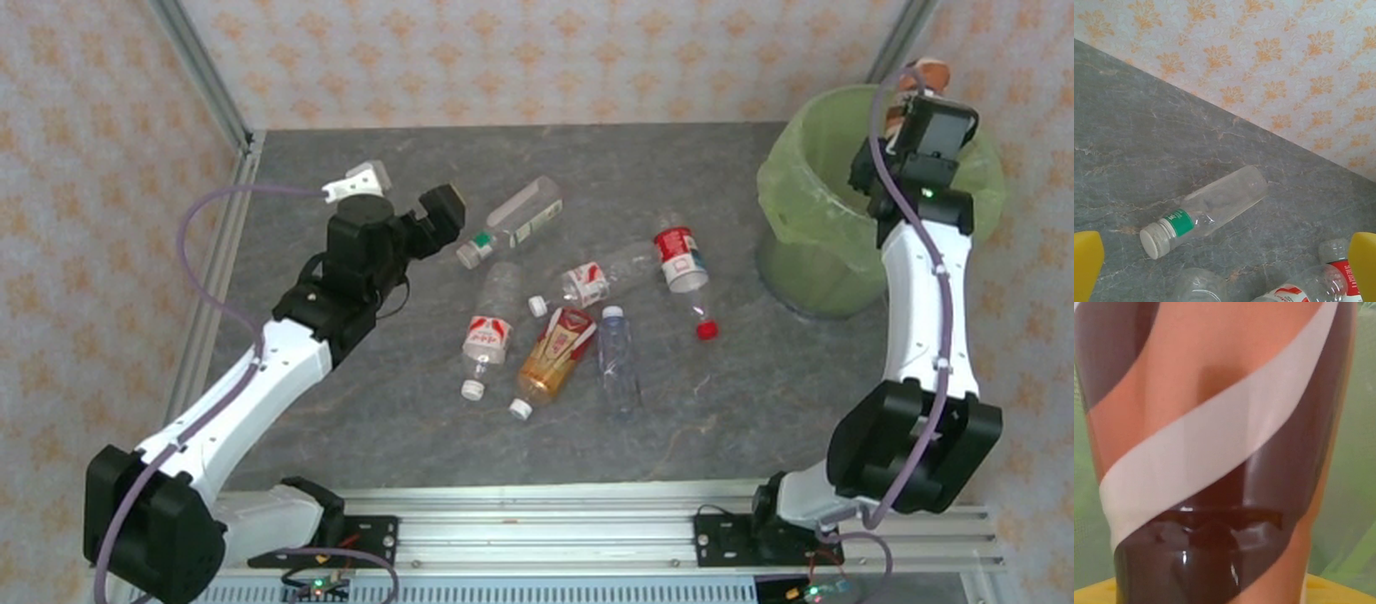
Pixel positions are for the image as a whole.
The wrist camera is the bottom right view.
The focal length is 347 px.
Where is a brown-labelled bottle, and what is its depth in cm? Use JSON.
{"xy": [1213, 423], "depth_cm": 5.7}
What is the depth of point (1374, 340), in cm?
17.3
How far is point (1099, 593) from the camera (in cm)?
7.4
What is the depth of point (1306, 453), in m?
0.06
